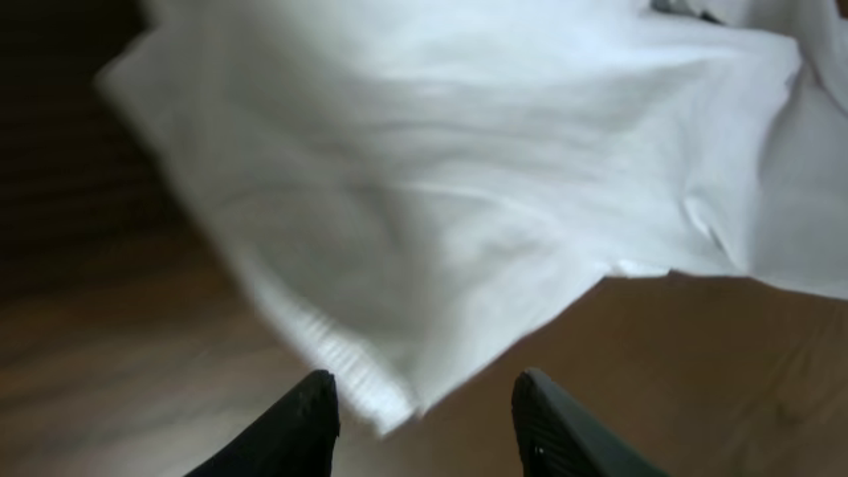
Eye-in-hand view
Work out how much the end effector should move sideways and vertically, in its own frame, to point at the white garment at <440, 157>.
Right by 0.6 centimetres, up by 3.0 centimetres.
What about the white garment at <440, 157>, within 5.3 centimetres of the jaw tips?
No.
